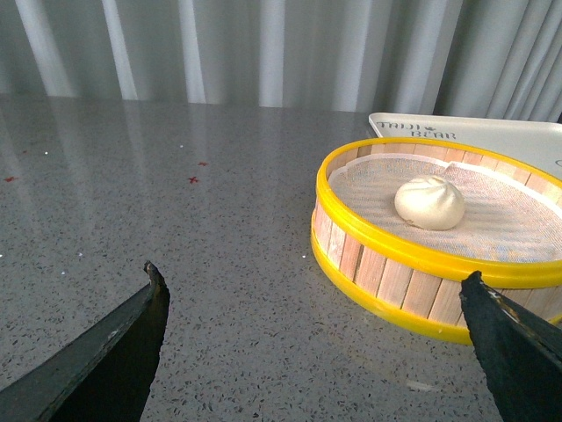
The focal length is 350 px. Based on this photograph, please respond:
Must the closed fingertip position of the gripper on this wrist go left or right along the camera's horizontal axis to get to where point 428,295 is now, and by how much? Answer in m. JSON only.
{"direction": "right", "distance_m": 0.088}

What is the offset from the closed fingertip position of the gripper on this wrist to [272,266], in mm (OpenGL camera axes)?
(-16, -21, -196)

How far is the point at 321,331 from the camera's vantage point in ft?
0.79

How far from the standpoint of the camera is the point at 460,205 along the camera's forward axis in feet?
0.98

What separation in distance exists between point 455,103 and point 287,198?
1.730 ft

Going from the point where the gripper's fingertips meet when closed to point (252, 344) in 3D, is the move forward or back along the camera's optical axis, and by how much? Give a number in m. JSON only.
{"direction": "forward", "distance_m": 0.128}

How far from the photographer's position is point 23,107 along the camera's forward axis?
0.68m

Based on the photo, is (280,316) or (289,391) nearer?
(289,391)

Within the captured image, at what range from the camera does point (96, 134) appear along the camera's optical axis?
0.56 metres

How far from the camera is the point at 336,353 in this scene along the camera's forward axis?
0.23 m

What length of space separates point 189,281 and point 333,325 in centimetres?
11.7

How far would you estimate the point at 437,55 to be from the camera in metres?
0.65

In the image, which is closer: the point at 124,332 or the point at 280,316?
the point at 124,332

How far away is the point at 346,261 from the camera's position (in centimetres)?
26.4

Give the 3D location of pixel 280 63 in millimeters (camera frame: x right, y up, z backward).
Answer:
(0, 294, -674)

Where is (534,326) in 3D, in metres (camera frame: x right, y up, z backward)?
(0.056, -0.024, -0.077)

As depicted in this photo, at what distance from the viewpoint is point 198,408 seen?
19.2cm

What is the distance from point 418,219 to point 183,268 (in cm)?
20.4

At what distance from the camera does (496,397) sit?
86 mm

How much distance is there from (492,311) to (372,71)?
0.68m

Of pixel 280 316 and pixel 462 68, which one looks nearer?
pixel 280 316

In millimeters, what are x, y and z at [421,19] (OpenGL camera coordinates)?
(256, 357, -631)

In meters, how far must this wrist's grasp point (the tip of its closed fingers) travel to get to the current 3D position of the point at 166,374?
0.15

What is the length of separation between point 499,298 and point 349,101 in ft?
2.25

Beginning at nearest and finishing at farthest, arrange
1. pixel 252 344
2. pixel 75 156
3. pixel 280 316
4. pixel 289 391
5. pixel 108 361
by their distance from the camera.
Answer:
pixel 108 361 → pixel 289 391 → pixel 252 344 → pixel 280 316 → pixel 75 156

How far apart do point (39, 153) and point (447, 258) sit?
52.9 centimetres

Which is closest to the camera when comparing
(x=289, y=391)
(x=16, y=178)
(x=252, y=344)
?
(x=289, y=391)
